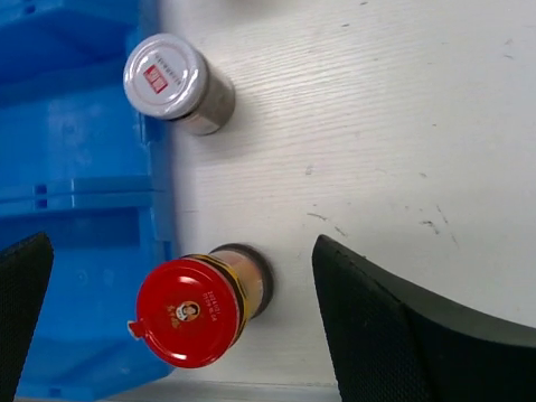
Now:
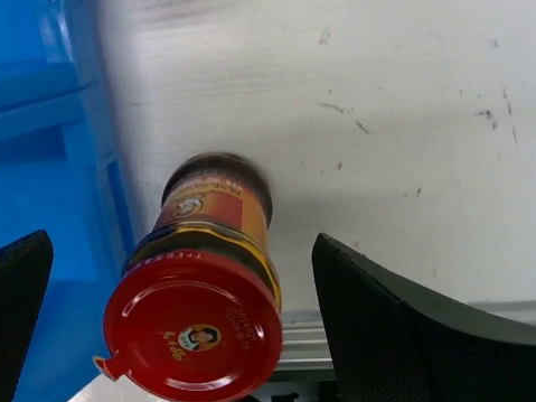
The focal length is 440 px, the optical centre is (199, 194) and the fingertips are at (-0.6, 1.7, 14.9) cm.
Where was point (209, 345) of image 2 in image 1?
[192, 317]
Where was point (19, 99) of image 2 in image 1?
[117, 188]
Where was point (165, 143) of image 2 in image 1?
[204, 237]
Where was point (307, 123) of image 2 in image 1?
[300, 226]
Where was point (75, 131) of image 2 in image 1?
[146, 213]
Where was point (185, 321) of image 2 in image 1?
[181, 299]
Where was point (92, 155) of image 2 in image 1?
[153, 229]
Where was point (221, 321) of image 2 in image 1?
[200, 299]
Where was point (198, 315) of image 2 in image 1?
[188, 294]
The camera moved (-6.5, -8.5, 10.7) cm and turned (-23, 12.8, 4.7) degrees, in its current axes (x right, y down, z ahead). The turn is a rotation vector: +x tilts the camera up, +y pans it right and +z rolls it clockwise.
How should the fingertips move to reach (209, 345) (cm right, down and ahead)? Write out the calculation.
Same point in image 1: (192, 317)
Lens distortion: small
Without the rotation = (192, 317) rotated by (23, -12.8, -4.7) degrees = (95, 142)
Shift in y = 142 - 345 = -203 px
Pixels from centre = 142 - 194 = -52 px
Depth = (focal length * move down - pixels from centre * move ahead) / shift = (440 * (-8.5) - (-52) * 10.7) / (-203) = (-3740 - (-556.4)) / (-203) = -3183.6 / (-203) = 15.7 cm
Right of the camera = (x - centre x) * depth / focal length = (209 - 199) * 15.7 / 440 = 0.4 cm
Down from the camera = (y - centre y) * depth / focal length = (345 - 194) * 15.7 / 440 = 5.4 cm
Offset = (right, down, depth) - fingertips = (0.4, 5.4, 15.7) - (-0.6, 1.7, 14.9) = (1.0, 3.7, 0.8) cm
Between the fingers? no
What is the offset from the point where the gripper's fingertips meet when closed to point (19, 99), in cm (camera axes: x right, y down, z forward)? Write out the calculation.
Same point in image 1: (117, 188)
Lens distortion: small
Without the rotation = (117, 188) rotated by (23, -12.8, -4.7) degrees = (-14, 5)
Shift in y = 5 - 99 = -94 px
Pixels from centre = 5 - 194 = -189 px
Depth = (focal length * move down - pixels from centre * move ahead) / shift = (440 * (-8.5) - (-189) * 10.7) / (-94) = (-3740 - (-2022.3)) / (-94) = -1717.7 / (-94) = 18.3 cm
Right of the camera = (x - centre x) * depth / focal length = (19 - 199) * 18.3 / 440 = -7.5 cm
Down from the camera = (y - centre y) * depth / focal length = (99 - 194) * 18.3 / 440 = -4.0 cm
Offset = (right, down, depth) - fingertips = (-7.5, -4.0, 18.3) - (-0.6, 1.7, 14.9) = (-6.9, -5.7, 3.4) cm
Between the fingers? no
